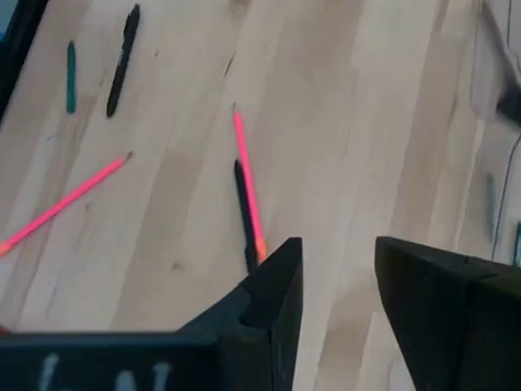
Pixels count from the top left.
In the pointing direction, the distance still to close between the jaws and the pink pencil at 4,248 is 9.6 inches.
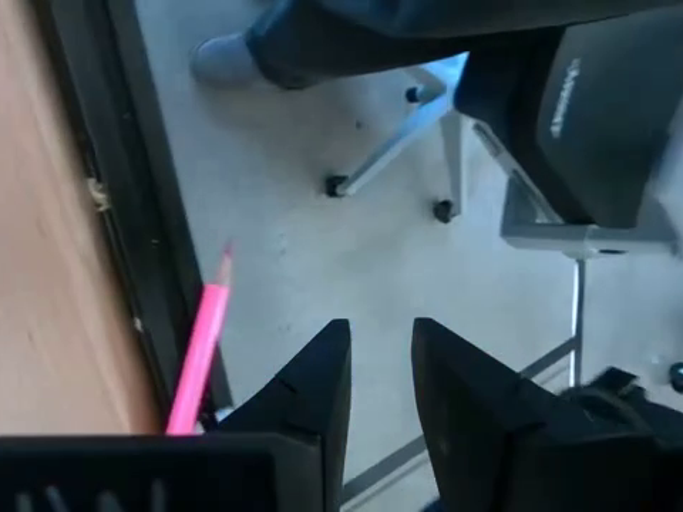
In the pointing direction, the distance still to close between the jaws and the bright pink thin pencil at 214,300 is 1.5 inches.
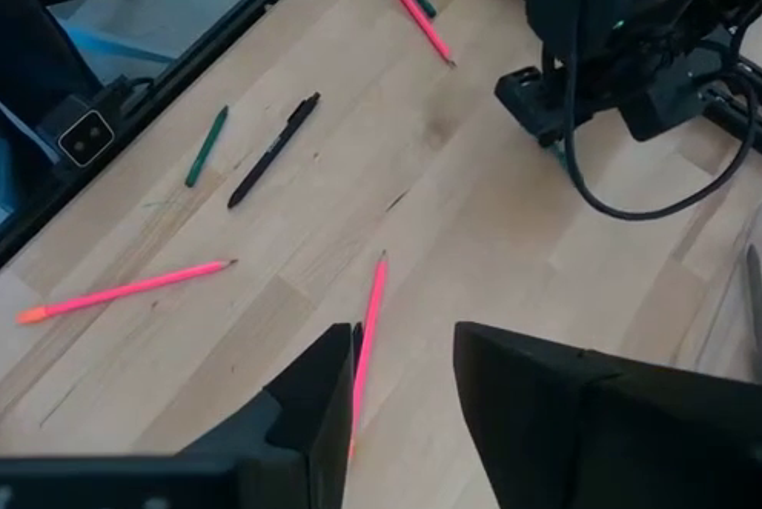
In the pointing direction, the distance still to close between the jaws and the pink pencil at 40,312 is 11.0 inches.
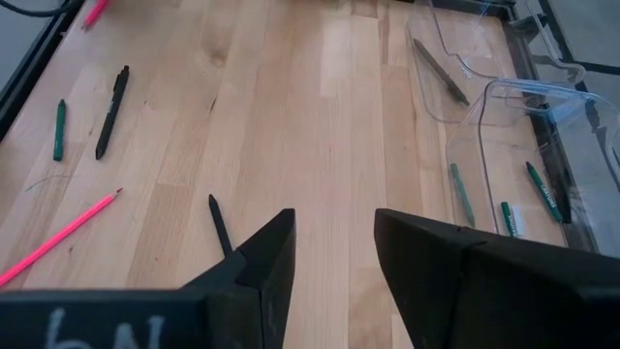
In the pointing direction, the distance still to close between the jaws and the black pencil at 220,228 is 8.4 inches.
